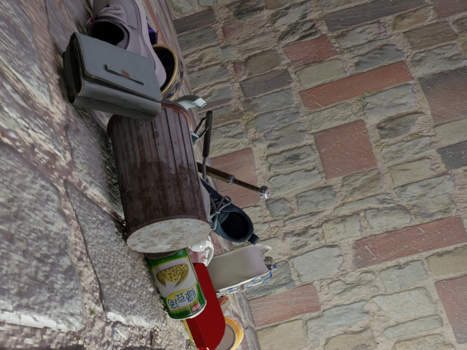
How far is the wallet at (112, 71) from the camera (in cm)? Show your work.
Edges: (62, 65), (161, 98)
Physical size ~ 14.2 cm
Size in pixels = sqrt((161 - 62)**2 + (98 - 65)**2) = 104 px
Focal length ~ 520 px
Distance = focal length * physical size / size in pixels = 520 * 14.2 / 104 = 71.0 cm
